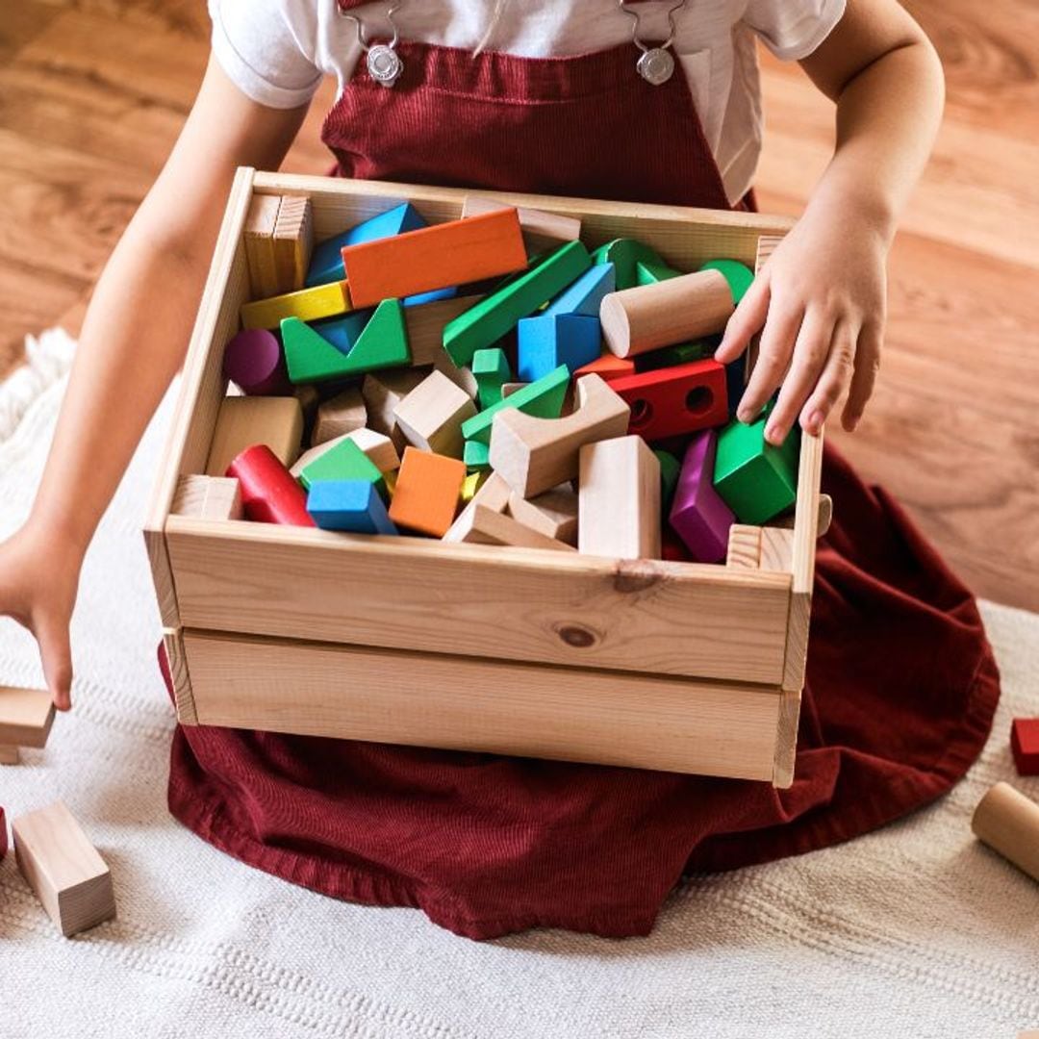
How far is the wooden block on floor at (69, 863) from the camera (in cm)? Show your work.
Edges: (29, 812), (99, 925)
Physical span ~ 8.5 cm
Span in pixels = sqrt((99 - 29)**2 + (925 - 812)**2) = 133 px
Focal length ~ 1590 px
Depth = focal length * physical span / span in pixels = 1590 * 8.5 / 133 = 101.6 cm
